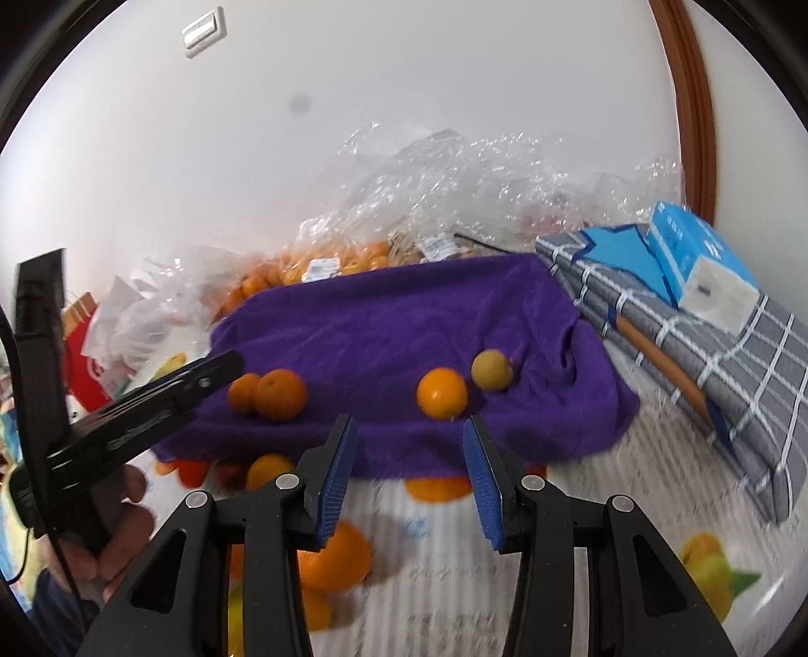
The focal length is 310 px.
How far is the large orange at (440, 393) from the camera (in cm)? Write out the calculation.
Actual size ≈ 3.2 cm
Edge pixels: (416, 393), (467, 393)
Size in pixels = 467 − 416 = 51 px
Distance = focal length × actual size / size in pixels = 310 × 3.2 / 51 = 19.5 cm
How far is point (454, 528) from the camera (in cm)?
14.4
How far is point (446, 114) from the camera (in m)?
0.359
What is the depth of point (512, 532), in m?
0.061
